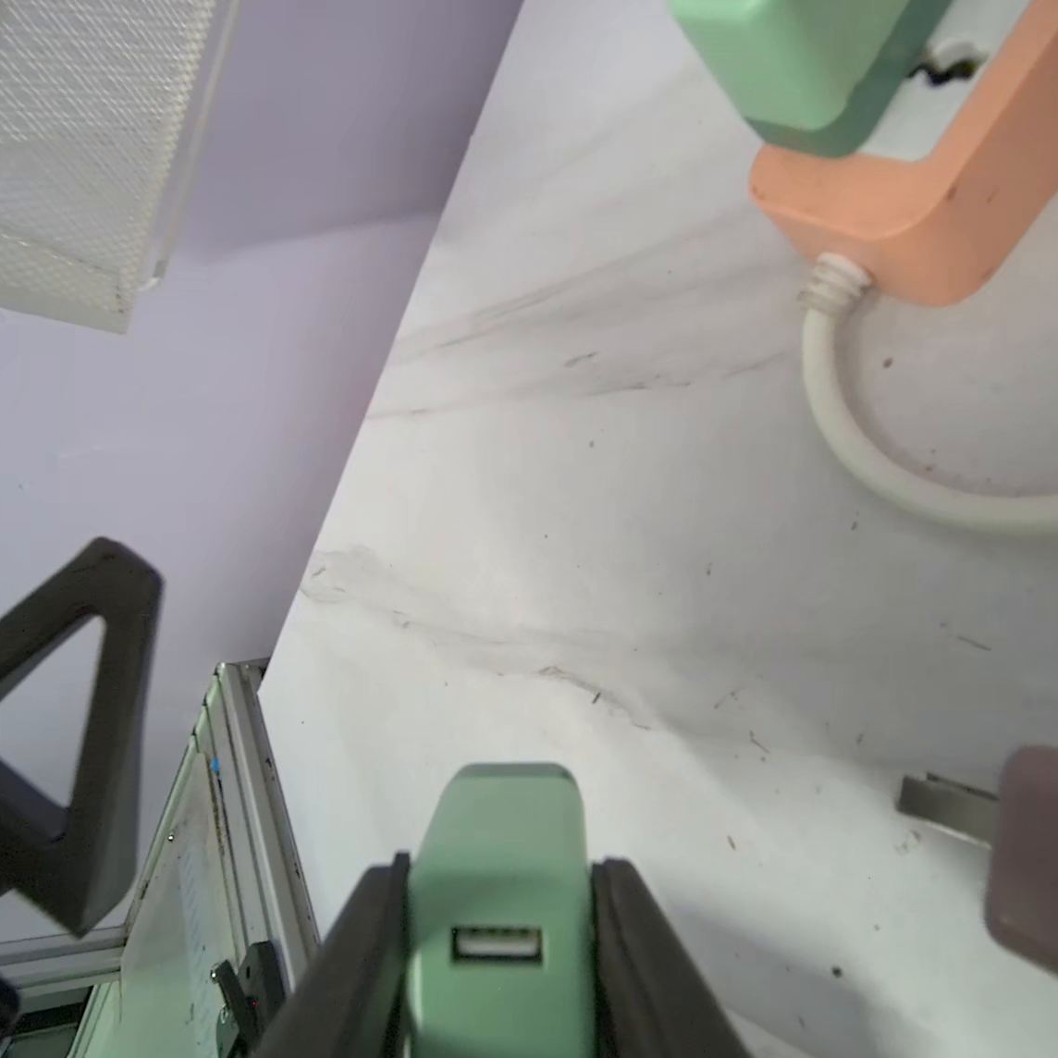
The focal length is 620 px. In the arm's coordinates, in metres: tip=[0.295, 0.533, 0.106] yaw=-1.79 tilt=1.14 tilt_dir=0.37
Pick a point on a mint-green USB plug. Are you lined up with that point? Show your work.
Mint-green USB plug: pixel (505, 817)
Where the gripper would land if it went straight down: (498, 896)
Offset right in the image ≈ 0.004 m
Offset up in the image ≈ 0.010 m
Image right, in the arm's axes = (cos(yaw), sin(yaw)) = (cos(-1.79), sin(-1.79)) = (-0.217, -0.976)
Image up, in the arm's axes = (-sin(yaw), cos(yaw)) = (0.976, -0.217)
Move = offset right × image right + offset up × image up = 0.004 × (-0.217, -0.976) + 0.010 × (0.976, -0.217) = (0.009, -0.006) m
New position = tip + move = (0.295, 0.533) + (0.009, -0.006) = (0.304, 0.527) m
Distance to move = √(0.009² + (-0.006)²) = 0.011 m
Lined up (within 0.02 m)? 0.011 < 0.02, so yes
